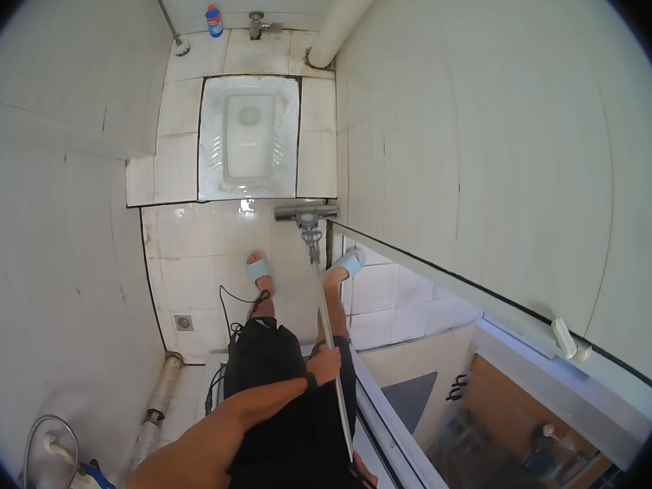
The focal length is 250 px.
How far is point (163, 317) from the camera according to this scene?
1.08 metres

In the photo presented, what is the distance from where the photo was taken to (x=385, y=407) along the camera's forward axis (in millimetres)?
878

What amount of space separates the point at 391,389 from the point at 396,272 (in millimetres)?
984

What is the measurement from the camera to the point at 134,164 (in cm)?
77.3

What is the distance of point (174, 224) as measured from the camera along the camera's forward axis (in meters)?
1.03

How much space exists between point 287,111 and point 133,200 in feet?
2.50

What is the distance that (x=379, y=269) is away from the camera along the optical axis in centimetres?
139.8

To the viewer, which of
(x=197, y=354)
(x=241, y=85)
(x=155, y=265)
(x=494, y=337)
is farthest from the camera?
(x=494, y=337)

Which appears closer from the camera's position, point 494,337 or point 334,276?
point 334,276

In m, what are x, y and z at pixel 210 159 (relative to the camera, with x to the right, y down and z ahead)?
(-0.464, -0.348, 0.897)

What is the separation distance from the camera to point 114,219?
2.313 ft

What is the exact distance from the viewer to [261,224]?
1.15 m

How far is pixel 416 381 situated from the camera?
1664 mm

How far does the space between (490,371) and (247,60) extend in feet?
8.23

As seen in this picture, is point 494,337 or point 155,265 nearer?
point 155,265

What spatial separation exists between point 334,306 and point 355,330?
56.9 centimetres

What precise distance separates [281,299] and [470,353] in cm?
160.3

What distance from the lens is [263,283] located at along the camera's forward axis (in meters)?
1.17

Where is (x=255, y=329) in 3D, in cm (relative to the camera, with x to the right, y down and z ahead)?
(-20.0, 24.3, 66.8)

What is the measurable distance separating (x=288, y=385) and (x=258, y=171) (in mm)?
838

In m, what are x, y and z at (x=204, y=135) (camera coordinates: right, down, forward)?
(-0.486, -0.445, 0.857)

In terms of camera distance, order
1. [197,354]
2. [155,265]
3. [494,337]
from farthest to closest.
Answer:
[494,337] → [197,354] → [155,265]

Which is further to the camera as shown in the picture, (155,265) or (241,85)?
(155,265)
